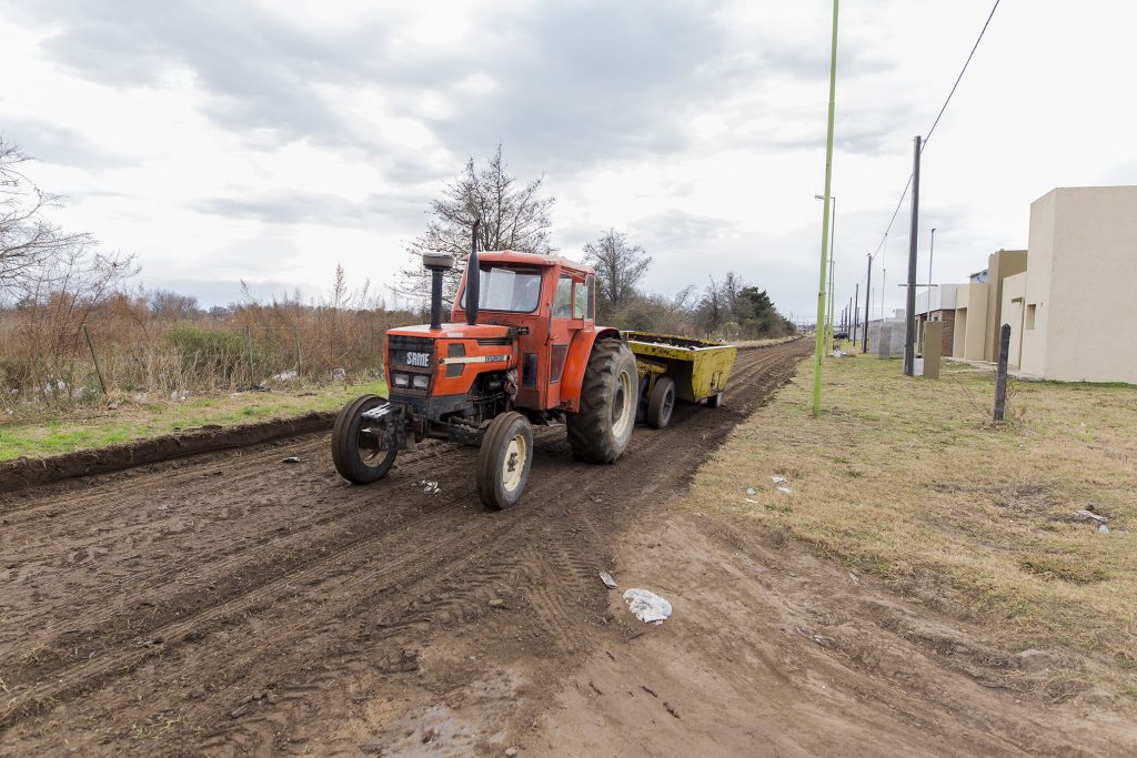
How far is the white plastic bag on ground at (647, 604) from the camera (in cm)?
388.7
